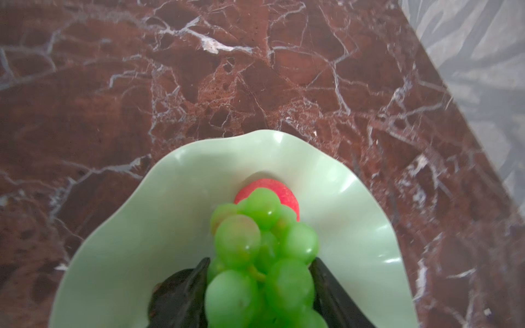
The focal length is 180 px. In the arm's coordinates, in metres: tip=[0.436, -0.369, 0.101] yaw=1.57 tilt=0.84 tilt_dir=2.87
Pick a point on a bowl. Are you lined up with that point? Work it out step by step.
Bowl: pixel (152, 240)
Where the gripper would land if lowered vertically: (232, 252)
Gap right in the image ≈ -0.061 m
Gap up in the image ≈ 0.012 m
Image right, in the arm's axes = (cos(yaw), sin(yaw)) = (cos(1.57), sin(1.57)) = (0.001, 1.000)
Image up, in the arm's axes = (-sin(yaw), cos(yaw)) = (-1.000, 0.001)
Move = gap right × image right + gap up × image up = -0.061 × (0.001, 1.000) + 0.012 × (-1.000, 0.001) = (-0.012, -0.061) m
Target = tip + move = (0.436, -0.369) + (-0.012, -0.061) = (0.424, -0.430) m
Distance to move = √((-0.012)² + (-0.061)²) = 0.062 m
Lined up (within 0.02 m)? 0.062 ≥ 0.02, so no
